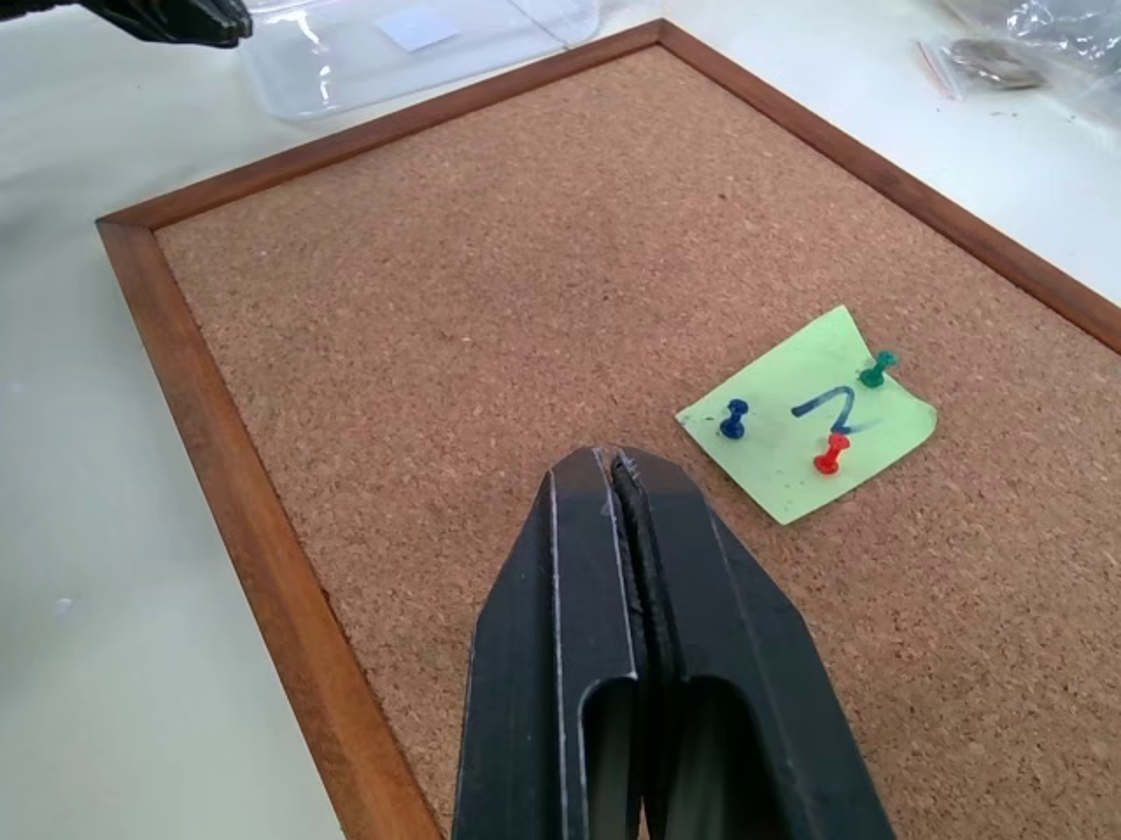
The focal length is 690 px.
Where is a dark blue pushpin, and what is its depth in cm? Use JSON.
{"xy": [738, 410], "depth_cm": 21.0}
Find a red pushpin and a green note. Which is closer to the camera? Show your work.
Red pushpin: pixel (827, 462), depth ≈ 20.2 cm
Green note: pixel (808, 377), depth ≈ 22.5 cm
Compare the depths: 20.2 < 22.5
Closer: red pushpin
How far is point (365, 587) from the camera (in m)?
0.188
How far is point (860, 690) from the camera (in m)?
0.169
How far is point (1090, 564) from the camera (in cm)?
18.5
